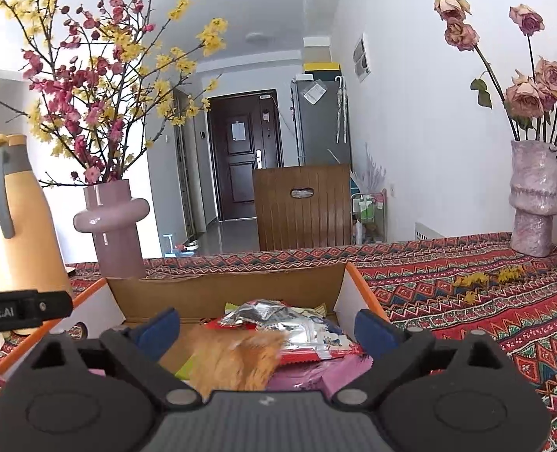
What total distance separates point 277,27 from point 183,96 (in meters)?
1.60

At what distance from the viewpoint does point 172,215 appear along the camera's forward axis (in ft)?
9.98

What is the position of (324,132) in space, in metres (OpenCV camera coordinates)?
(0.476, -0.979, 2.890)

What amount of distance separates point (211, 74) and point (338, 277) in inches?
178.30

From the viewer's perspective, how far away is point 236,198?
473.6cm

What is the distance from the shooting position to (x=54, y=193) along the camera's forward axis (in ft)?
8.52

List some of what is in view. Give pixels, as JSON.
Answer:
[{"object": "blurred orange packet", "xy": [240, 356]}]

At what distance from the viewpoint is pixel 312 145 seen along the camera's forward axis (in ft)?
9.65

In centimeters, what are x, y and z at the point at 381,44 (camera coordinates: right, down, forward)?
(66.7, -117.7, 151.8)

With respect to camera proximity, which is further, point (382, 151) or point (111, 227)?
point (382, 151)

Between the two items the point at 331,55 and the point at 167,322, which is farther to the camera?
the point at 331,55

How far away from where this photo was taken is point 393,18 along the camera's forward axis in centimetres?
123.2

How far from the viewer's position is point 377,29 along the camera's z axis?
1505 millimetres

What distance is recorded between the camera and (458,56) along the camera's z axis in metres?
0.79

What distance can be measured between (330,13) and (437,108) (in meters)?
2.30

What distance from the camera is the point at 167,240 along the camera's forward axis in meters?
2.85

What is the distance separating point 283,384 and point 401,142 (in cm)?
168.2

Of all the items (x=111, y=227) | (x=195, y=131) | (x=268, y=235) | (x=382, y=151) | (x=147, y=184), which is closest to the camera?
(x=111, y=227)
